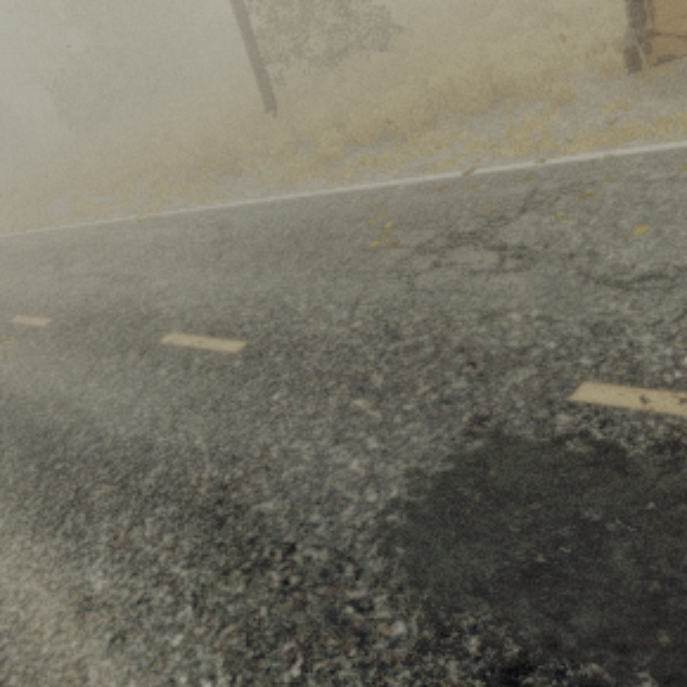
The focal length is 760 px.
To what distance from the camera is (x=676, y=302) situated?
520 cm

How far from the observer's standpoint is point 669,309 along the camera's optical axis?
516cm

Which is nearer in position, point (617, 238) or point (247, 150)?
point (617, 238)

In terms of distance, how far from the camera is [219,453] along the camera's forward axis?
5831 mm

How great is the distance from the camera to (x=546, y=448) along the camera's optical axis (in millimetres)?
4455

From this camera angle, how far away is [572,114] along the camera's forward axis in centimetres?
985

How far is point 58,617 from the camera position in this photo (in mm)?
4958

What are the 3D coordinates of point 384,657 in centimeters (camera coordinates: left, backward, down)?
(-19, -366, 154)

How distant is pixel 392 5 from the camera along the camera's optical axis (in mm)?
23873

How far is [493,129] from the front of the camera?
10670 millimetres

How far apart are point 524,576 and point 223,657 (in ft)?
5.52

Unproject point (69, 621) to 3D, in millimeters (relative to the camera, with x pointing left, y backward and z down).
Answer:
(1874, -4863, 1905)

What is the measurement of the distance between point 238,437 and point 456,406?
1.79m

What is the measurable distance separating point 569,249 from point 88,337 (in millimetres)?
6006

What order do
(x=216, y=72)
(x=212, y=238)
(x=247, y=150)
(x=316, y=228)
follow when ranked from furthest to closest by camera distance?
(x=216, y=72), (x=247, y=150), (x=212, y=238), (x=316, y=228)

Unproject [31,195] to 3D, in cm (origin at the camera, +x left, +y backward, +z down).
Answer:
(1035, -2440, -487)

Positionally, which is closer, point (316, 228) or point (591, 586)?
point (591, 586)

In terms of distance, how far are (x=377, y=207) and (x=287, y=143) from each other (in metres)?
5.92

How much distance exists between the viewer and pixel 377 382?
5.77 metres

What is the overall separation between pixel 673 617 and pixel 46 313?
10203mm

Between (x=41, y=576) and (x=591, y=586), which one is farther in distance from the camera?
(x=41, y=576)

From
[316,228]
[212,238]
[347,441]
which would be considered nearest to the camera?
[347,441]
